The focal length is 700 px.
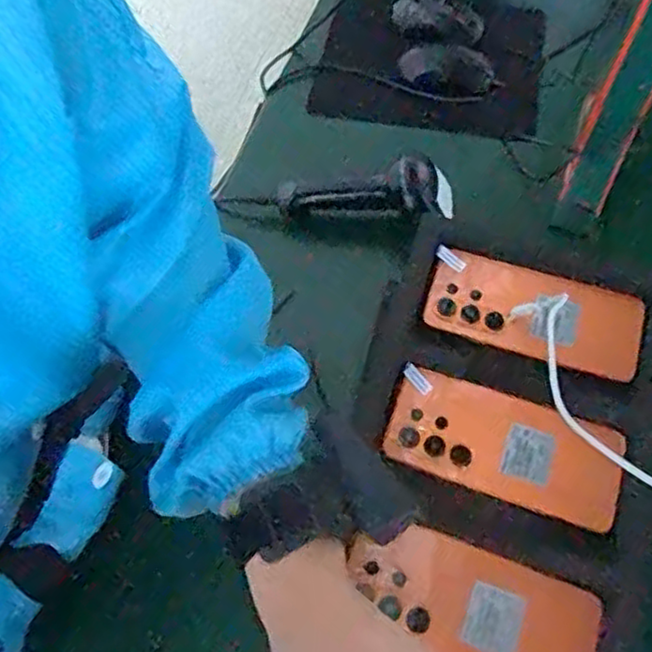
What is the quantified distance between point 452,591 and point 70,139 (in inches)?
15.48

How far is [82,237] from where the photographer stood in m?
0.32

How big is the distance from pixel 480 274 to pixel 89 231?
35.7 centimetres

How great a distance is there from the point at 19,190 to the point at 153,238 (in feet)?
0.33

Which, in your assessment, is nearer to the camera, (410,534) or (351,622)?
(351,622)

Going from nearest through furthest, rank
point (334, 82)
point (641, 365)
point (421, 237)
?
point (641, 365) < point (421, 237) < point (334, 82)

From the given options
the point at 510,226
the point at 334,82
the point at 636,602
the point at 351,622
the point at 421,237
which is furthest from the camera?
the point at 334,82

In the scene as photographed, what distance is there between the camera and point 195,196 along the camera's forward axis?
14.49 inches

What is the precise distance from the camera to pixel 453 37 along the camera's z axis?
0.78 metres

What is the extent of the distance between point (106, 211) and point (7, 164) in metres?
0.07

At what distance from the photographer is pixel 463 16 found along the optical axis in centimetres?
78.8

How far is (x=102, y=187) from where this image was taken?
0.31 meters

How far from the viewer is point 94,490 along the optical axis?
1.710 ft

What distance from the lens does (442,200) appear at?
671mm

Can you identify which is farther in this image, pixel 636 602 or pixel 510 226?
pixel 510 226

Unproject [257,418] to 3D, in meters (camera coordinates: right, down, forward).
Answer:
(-0.034, 0.046, 0.355)

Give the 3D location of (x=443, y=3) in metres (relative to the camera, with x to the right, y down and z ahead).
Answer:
(0.139, -0.382, 0.796)

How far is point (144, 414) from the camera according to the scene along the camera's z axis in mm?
389

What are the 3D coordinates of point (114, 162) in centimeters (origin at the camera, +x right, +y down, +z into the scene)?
(-9.4, -7.3, 30.4)

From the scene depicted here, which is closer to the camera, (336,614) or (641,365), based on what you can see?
(336,614)

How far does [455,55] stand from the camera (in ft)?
2.53

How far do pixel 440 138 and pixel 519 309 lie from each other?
27.5 centimetres
